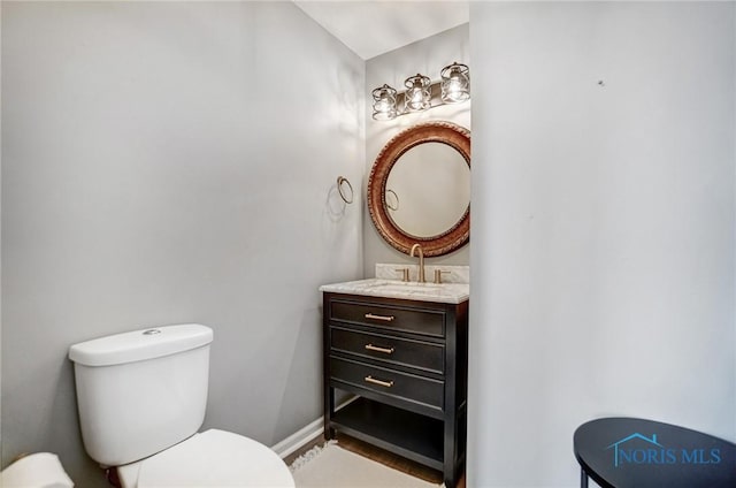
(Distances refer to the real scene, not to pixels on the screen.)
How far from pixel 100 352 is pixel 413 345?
48.1 inches

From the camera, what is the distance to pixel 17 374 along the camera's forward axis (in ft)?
3.26

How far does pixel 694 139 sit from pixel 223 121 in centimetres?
167

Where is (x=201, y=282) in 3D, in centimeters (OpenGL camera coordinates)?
(-72, -17, -146)

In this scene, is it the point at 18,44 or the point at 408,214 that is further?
the point at 408,214

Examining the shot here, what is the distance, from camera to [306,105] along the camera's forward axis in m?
1.99

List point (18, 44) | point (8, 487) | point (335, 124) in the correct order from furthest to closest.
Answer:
point (335, 124) → point (18, 44) → point (8, 487)

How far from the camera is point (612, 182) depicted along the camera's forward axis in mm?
947

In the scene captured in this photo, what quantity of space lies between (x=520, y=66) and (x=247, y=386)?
174 cm

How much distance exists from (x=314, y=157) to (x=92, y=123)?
1.09 metres

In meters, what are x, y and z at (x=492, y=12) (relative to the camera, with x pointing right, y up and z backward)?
(0.41, 0.76, -1.12)

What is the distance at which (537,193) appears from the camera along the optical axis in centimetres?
105

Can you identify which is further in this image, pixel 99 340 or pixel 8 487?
pixel 99 340

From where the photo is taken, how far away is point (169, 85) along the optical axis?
1.35 meters

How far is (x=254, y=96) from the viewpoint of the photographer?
66.6 inches

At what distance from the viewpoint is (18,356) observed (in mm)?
994

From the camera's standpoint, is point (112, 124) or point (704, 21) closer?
point (704, 21)

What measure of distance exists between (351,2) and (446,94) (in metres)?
0.74

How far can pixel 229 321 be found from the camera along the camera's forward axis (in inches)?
61.9

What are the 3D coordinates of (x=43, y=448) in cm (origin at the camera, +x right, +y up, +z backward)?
(-100, -63, -104)

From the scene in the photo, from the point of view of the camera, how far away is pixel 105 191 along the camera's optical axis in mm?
1166

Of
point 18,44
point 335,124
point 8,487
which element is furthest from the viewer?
point 335,124

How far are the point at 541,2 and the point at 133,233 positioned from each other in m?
1.57
